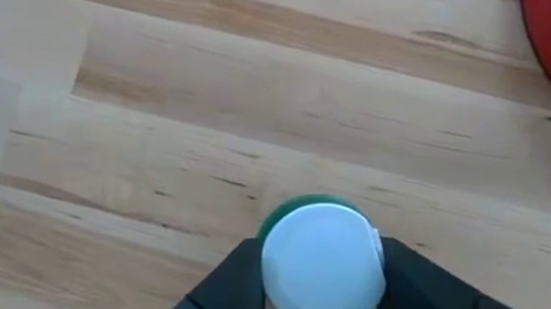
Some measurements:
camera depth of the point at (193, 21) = 8.3 in
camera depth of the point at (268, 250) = 3.8 in
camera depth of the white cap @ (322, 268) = 3.7 in
